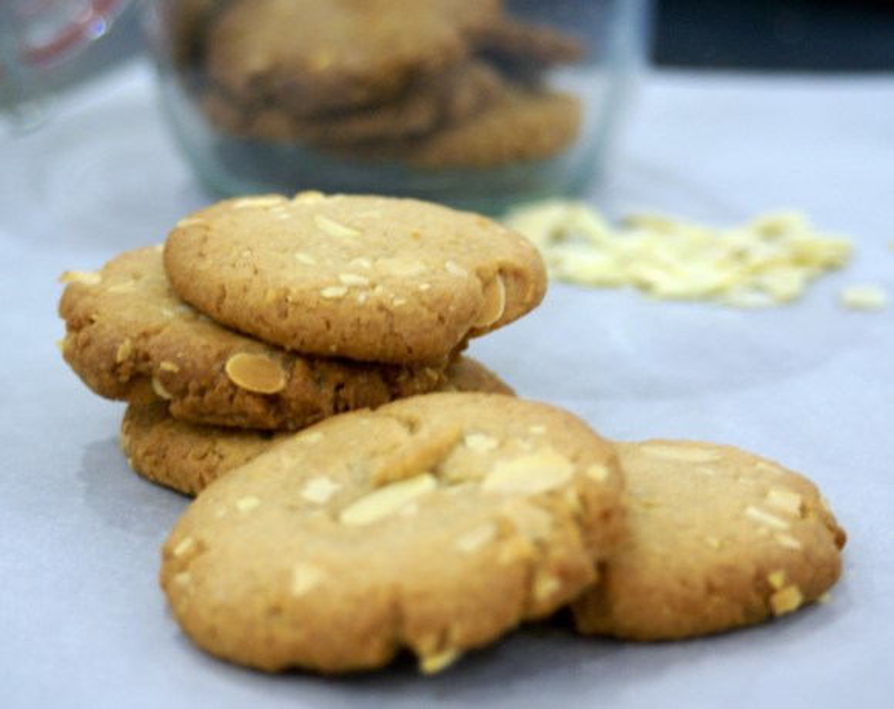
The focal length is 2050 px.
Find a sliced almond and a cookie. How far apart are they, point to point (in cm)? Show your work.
Sliced almond: at (387, 500), depth ≈ 30.3 cm
Cookie: at (396, 537), depth ≈ 29.2 cm
Offset in the image plane ≈ 0.5 cm
Depth offset = 30.3 - 29.2 = 1.1 cm
Straight-line distance = √(offset in the image plane² + depth offset²) = √(0.5² + 1.1²) = 1.2 cm
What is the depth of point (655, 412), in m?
0.40
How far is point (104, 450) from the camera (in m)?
0.38
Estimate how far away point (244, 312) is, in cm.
33.6
